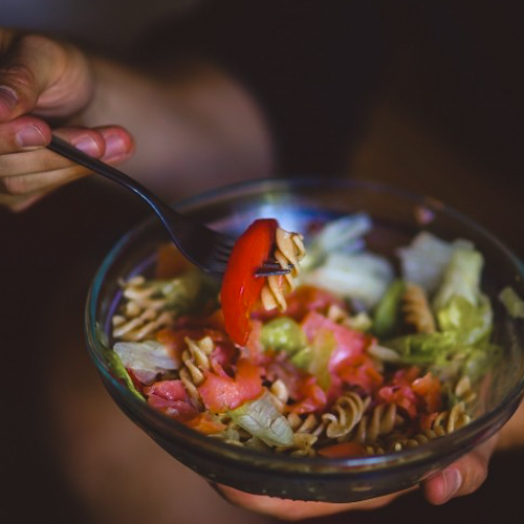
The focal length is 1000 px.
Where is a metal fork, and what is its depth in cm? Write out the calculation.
Location: (173, 220)
Endpoints: (51, 138), (286, 273)
Span in pixels = sqrt((286 - 51)^2 + (273 - 138)^2) = 271 px
Physical span ≈ 12.0 cm
Distance from the camera = focal length * physical span / span in pixels = 1000 * 12.0 / 271 = 44.3 cm
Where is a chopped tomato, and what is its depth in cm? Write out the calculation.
Location: (245, 278)
Endpoints: (233, 341), (260, 219)
Span in pixels = sqrt((260 - 233)^2 + (341 - 219)^2) = 125 px
Physical span ≈ 5.2 cm
Distance from the camera = focal length * physical span / span in pixels = 1000 * 5.2 / 125 = 41.6 cm
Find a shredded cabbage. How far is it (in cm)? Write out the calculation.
Location: (353, 276)
Endpoints: (305, 274), (392, 279)
Span in pixels = sqrt((392 - 305)^2 + (279 - 274)^2) = 87 px
Physical span ≈ 4.4 cm
Distance from the camera = focal length * physical span / span in pixels = 1000 * 4.4 / 87 = 50.6 cm
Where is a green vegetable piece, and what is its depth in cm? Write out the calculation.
Location: (115, 364)
Endpoints: (95, 329), (142, 400)
Span in pixels = sqrt((142 - 95)^2 + (400 - 329)^2) = 85 px
Physical span ≈ 3.5 cm
Distance from the camera = focal length * physical span / span in pixels = 1000 * 3.5 / 85 = 41.2 cm
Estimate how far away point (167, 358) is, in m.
0.434
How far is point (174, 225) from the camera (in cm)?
44.2
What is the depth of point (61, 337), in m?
0.674
